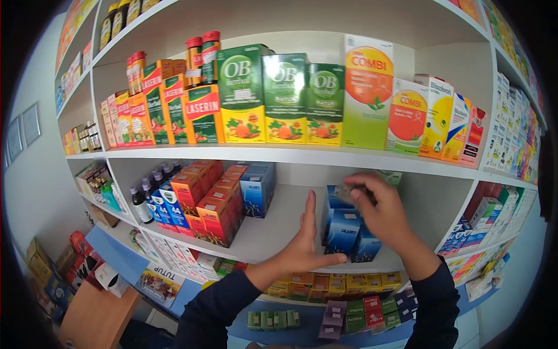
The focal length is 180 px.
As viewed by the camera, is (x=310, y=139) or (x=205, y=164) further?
(x=205, y=164)

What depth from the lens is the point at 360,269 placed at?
32.4 cm

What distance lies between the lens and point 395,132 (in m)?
0.186

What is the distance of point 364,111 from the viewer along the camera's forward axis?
0.186 m

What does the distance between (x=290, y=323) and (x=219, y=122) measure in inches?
19.43

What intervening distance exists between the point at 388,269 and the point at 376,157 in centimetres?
27.6

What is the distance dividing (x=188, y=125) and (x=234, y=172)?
22.0 cm

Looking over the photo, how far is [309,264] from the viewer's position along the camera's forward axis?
0.252 metres

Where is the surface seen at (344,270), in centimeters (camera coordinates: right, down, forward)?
(13.9, 20.0, 32.9)

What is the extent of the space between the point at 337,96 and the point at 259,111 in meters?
0.093

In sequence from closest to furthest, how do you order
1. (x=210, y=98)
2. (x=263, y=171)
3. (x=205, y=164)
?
(x=210, y=98) < (x=205, y=164) < (x=263, y=171)

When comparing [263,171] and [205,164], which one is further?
[263,171]

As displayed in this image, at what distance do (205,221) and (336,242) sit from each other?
0.263 metres

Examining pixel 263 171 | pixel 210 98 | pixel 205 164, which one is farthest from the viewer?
pixel 263 171

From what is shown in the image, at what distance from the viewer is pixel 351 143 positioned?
0.209 m

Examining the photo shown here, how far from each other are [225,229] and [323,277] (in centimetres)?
30.3

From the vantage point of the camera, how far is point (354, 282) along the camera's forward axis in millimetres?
398

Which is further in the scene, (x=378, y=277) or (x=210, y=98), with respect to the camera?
(x=378, y=277)

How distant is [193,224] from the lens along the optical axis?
36.4cm

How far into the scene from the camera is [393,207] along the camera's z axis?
0.200 metres

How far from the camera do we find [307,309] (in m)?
0.433

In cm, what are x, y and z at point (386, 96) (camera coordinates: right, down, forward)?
(12.7, -9.7, 17.0)

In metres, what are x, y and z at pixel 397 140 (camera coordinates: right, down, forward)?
(0.149, -0.046, 0.190)
